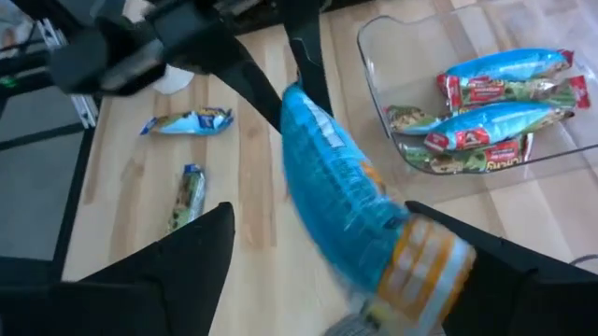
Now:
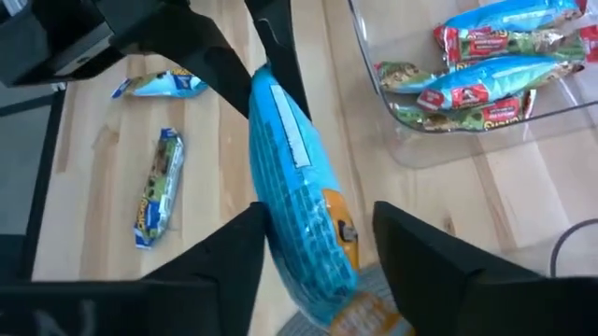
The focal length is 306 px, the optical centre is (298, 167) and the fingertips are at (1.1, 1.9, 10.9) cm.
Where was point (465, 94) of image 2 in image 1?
[468, 137]
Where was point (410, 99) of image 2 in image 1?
[417, 140]
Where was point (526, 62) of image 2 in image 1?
[522, 108]
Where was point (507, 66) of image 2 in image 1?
[506, 112]
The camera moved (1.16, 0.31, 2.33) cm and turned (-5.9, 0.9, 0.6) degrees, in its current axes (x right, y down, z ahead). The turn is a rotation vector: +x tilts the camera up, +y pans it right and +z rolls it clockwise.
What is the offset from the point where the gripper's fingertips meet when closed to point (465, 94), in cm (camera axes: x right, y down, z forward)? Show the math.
Same point in image 1: (468, 137)
Lens distortion: small
Corrected for the turn = (468, 137) rotated by (5.9, -0.9, -0.6) degrees = (464, 103)
Shift in y = 103 - 94 = 9 px, too small to triangulate
Depth by eye ≈ 25.3 cm
Right of the camera ≈ 14.0 cm
Down from the camera ≈ -6.1 cm
Offset = (right, down, depth) - fingertips = (14.0, -6.1, 25.3) - (1.1, 1.9, 10.9) = (12.9, -8.0, 14.4) cm
Between the fingers? no
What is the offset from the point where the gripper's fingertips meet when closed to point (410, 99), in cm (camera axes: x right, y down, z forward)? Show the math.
Same point in image 1: (417, 140)
Lens distortion: small
Corrected for the turn = (417, 140) rotated by (5.9, -0.9, -0.6) degrees = (413, 107)
Shift in y = 107 - 99 = 8 px, too small to triangulate
Depth by eye ≈ 29.0 cm
Right of the camera = (x - centre x) * depth / focal length = (410 - 298) * 29.0 / 306 = 10.6 cm
Down from the camera = (y - centre y) * depth / focal length = (99 - 167) * 29.0 / 306 = -6.4 cm
Offset = (right, down, depth) - fingertips = (10.6, -6.4, 29.0) - (1.1, 1.9, 10.9) = (9.5, -8.3, 18.1) cm
Between the fingers? no
